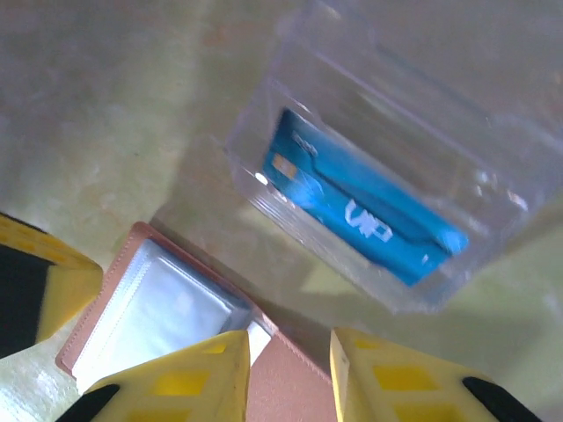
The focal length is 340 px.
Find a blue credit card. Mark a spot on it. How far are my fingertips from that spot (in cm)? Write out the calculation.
Where the fingertips would meet: pixel (290, 345), depth ~ 9.3 cm
Blue credit card: pixel (319, 175), depth ~ 14.4 cm
Forward = object depth - fingertip depth = 14.4 - 9.3 = 5.1 cm
Right of the fingertips ~ 1.3 cm
Down from the fingertips ~ -5.2 cm
Total distance = sqrt(forward**2 + right**2 + down**2) = sqrt(5.1**2 + 1.3**2 + (-5.2)**2) = 7.4 cm
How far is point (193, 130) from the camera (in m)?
0.19
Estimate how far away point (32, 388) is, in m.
0.22
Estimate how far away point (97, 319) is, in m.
0.21
